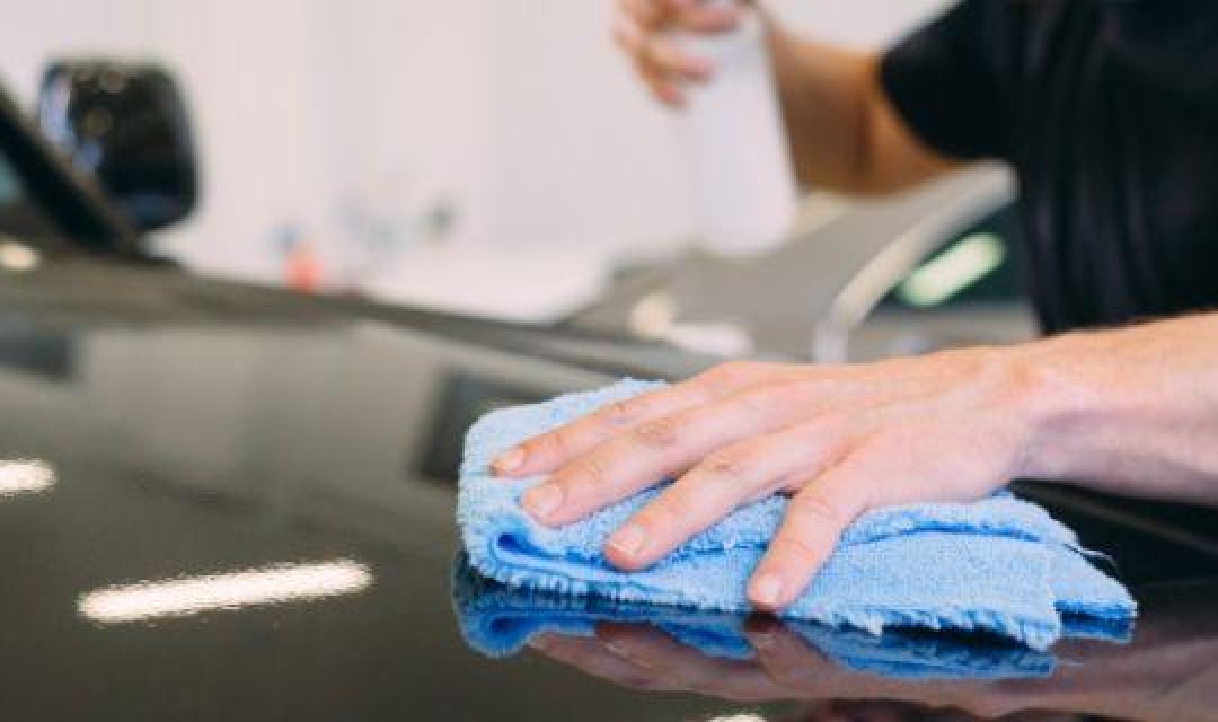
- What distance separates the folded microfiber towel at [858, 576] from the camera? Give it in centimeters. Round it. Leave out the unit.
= 82
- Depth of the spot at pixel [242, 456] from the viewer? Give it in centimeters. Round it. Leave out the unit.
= 91
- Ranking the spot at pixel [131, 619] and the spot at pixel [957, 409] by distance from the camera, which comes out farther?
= spot at pixel [957, 409]
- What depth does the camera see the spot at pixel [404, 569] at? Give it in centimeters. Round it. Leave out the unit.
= 81
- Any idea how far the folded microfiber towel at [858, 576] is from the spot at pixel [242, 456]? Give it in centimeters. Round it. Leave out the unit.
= 24
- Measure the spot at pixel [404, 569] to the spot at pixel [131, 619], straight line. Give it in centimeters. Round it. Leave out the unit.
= 10
